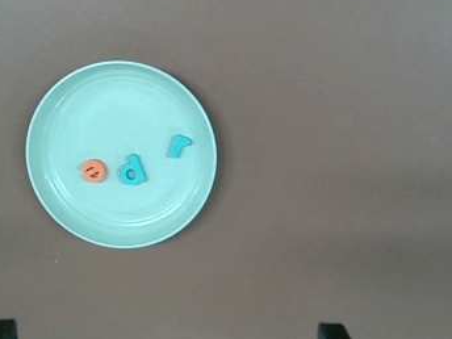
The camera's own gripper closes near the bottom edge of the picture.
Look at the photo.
(1) gripper to the blue plate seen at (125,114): go left or go right?
(A) right
(B) left
Solution: B
(2) remaining TCP advance to the blue plate?
(A) 30.3 in
(B) 122.1 in
(C) 60.9 in
(D) 15.1 in
Solution: D
(3) in gripper frame, up/down to the blue plate?
(A) down 2.0 in
(B) up 2.0 in
Solution: B
